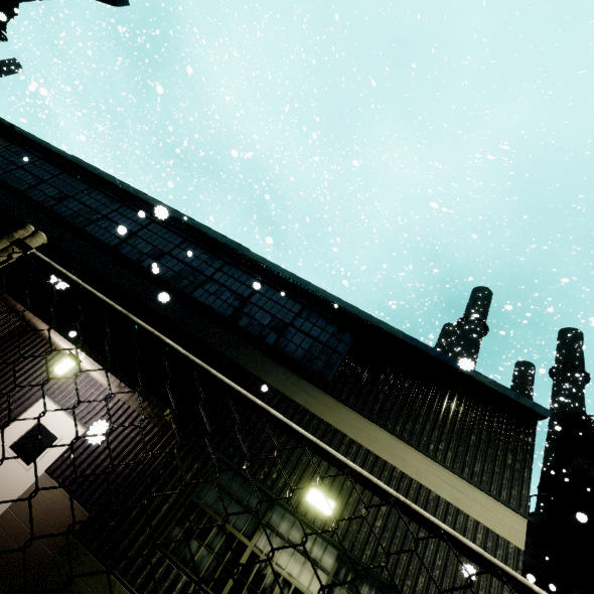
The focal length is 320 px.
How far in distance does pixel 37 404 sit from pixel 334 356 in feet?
23.4

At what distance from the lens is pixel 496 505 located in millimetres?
5571

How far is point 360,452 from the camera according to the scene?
231 inches

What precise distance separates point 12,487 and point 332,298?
7.84 m

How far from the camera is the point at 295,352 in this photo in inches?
281

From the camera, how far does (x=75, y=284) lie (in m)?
1.30

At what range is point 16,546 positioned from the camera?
6123 mm

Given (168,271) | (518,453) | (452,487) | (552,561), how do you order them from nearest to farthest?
(452,487) < (518,453) < (168,271) < (552,561)

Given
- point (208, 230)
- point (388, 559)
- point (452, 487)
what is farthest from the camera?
point (208, 230)

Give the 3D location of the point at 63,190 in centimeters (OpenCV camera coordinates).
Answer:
(-706, -322, 974)

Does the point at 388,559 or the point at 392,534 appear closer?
the point at 388,559

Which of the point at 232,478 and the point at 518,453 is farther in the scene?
the point at 518,453

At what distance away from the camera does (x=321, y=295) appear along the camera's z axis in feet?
25.9

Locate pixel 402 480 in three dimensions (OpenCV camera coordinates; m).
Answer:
(1.83, 3.20, 5.66)

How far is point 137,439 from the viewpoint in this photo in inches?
293

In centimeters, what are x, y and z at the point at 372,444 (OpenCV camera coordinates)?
(138, 272, 598)

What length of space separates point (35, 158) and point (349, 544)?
1380 centimetres

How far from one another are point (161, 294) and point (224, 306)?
3.17 m

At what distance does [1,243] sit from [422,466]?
6.55m

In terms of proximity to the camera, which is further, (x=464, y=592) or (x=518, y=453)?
(x=518, y=453)

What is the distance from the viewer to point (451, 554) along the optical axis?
5.09 m

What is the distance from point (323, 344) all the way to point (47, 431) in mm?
6594

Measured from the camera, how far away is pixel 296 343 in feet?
23.9
